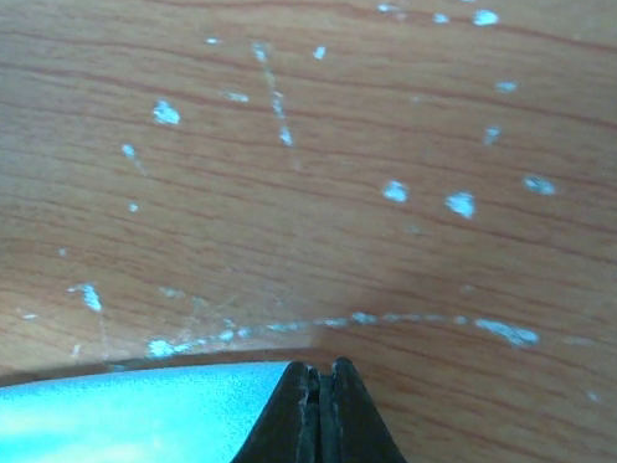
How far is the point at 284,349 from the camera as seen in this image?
10.2cm

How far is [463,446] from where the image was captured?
0.305 ft

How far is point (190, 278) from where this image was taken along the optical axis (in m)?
0.11

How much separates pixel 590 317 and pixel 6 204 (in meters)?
0.13

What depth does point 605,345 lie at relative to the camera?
0.277ft

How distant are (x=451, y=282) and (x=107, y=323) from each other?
0.254 feet

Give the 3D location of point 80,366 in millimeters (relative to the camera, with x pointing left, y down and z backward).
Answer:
(54, 32, -117)

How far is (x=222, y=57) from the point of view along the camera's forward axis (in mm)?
100

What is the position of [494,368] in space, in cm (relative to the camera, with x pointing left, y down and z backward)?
(-3.4, 2.5, -9.0)

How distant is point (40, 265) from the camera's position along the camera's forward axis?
11.8cm

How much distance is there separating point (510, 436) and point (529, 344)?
0.70 inches

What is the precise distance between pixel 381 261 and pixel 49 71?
0.09 meters

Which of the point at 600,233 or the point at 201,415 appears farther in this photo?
the point at 201,415

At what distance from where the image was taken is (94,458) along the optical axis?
11.5 centimetres

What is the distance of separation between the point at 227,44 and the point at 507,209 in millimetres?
64

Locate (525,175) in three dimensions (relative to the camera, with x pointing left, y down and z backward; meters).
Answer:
(-0.039, -0.010, -0.086)

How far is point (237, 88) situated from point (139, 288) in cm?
5.0

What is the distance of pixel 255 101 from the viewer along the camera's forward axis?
99 mm

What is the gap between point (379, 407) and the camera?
3.82 inches

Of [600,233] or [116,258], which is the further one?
[116,258]
